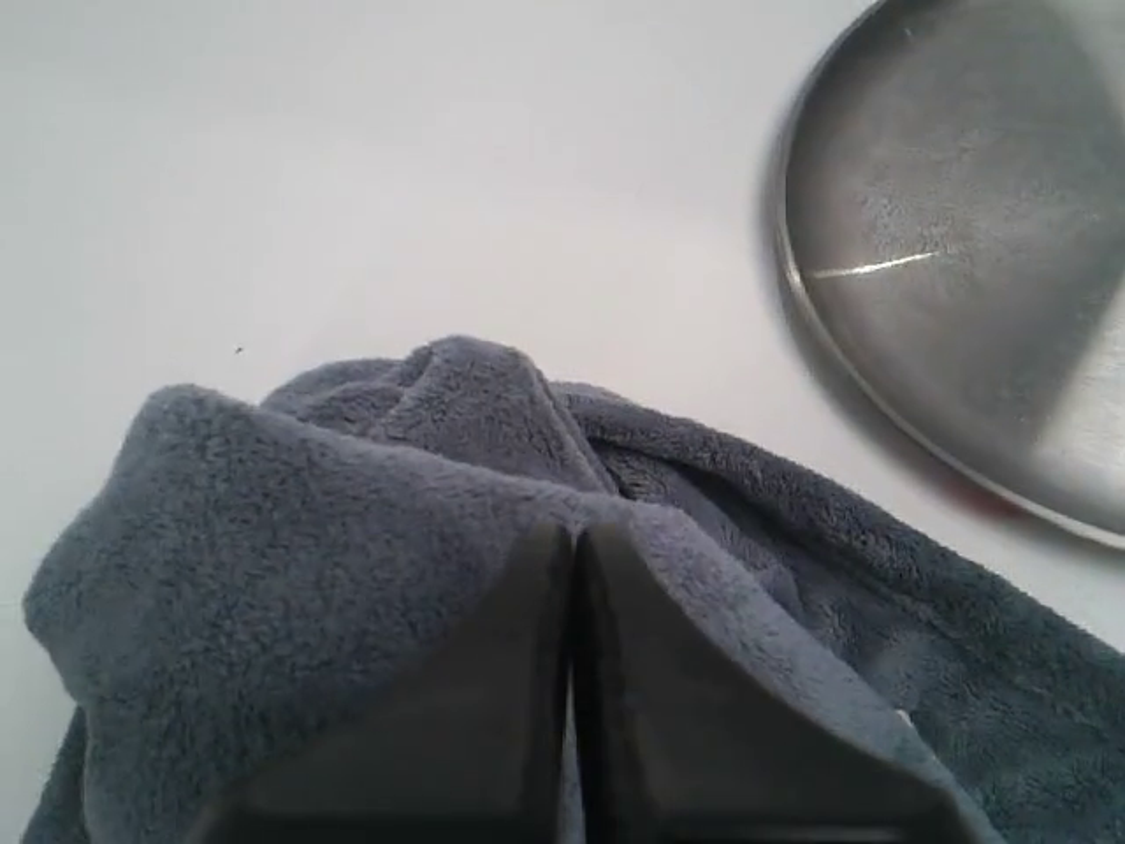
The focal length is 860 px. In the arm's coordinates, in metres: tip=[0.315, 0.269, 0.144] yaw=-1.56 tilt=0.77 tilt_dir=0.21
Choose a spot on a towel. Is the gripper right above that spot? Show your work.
Towel: pixel (271, 554)
Spot straight below the gripper: (650, 695)
Error right in the image ~ -0.058 m
Error up in the image ~ 0.017 m
Image right, in the arm's axes = (cos(yaw), sin(yaw)) = (cos(-1.56), sin(-1.56)) = (0.011, -1.000)
Image up, in the arm's axes = (-sin(yaw), cos(yaw)) = (1.000, 0.011)
Move = error right * image right + error up * image up = -0.058 * (0.011, -1.000) + 0.017 * (1.000, 0.011) = (0.016, 0.058) m
New position = tip + move = (0.315, 0.269) + (0.016, 0.058) = (0.331, 0.327) m
Distance to move = sqrt(0.016**2 + 0.058**2) = 0.060 m
Lined up (within 0.02 m)? 0.060 >= 0.02, so no
